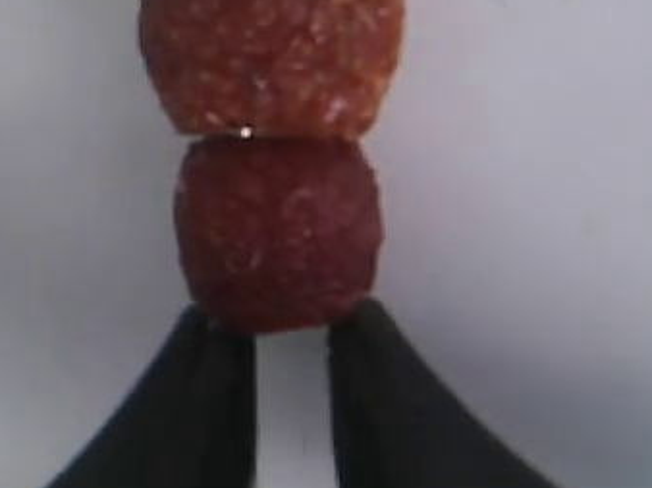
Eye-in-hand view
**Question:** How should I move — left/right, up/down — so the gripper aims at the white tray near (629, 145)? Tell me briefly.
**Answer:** 3.9 cm to the right and 3.2 cm up.

